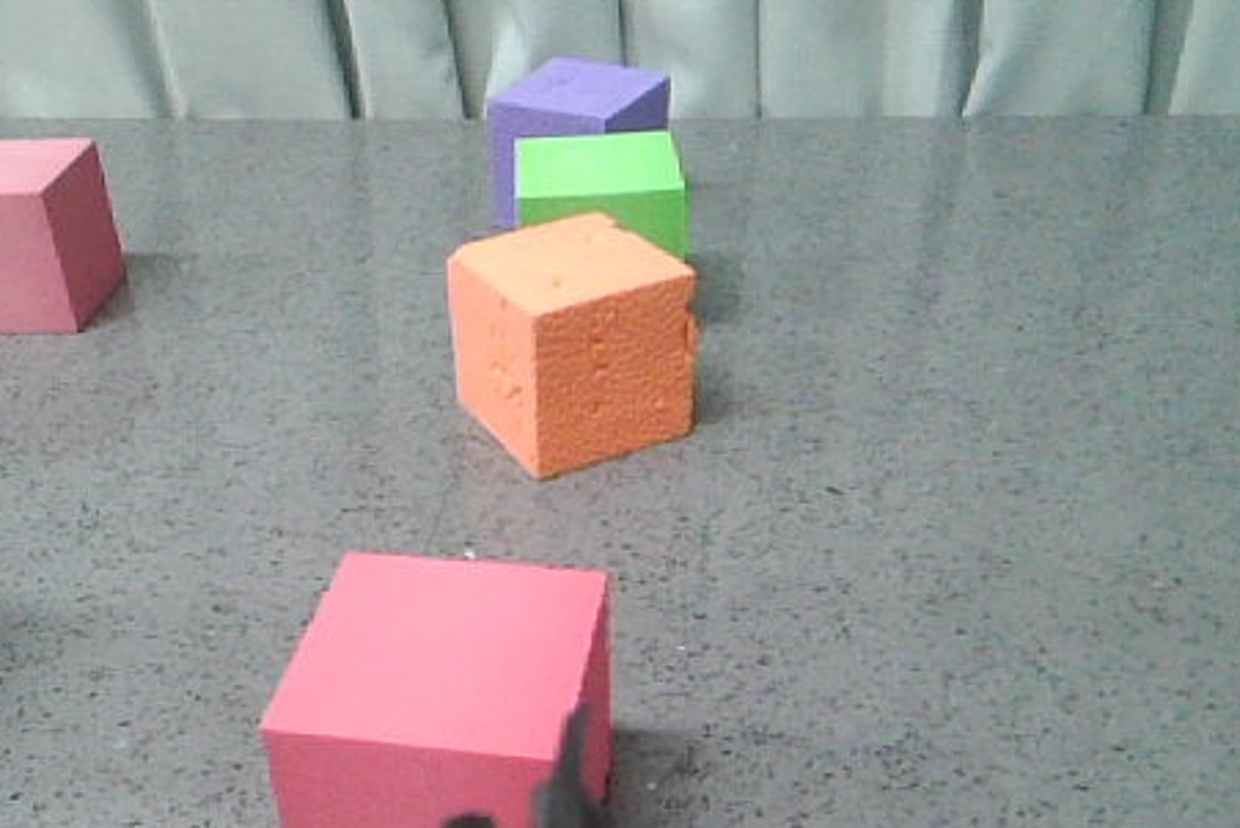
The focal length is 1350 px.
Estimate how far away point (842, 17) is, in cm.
69.4
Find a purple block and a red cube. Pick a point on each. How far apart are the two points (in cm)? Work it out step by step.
Purple block: at (573, 94), depth: about 58.4 cm
Red cube: at (9, 229), depth: about 53.0 cm
Gap in the image plane: about 23.3 cm
Depth gap = 58.4 - 53.0 = 5.4 cm
Total distance = sqrt(gap in the image plane^2 + depth gap^2) = sqrt(23.3^2 + 5.4^2) = 23.9 cm
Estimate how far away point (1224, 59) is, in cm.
67.1
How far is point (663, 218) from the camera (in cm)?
49.6
